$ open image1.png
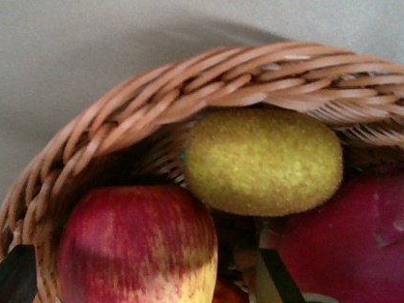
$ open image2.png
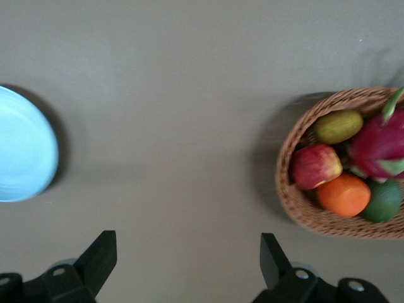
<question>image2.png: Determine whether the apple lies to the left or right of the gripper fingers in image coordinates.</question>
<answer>right</answer>
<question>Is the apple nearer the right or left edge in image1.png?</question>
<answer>left</answer>
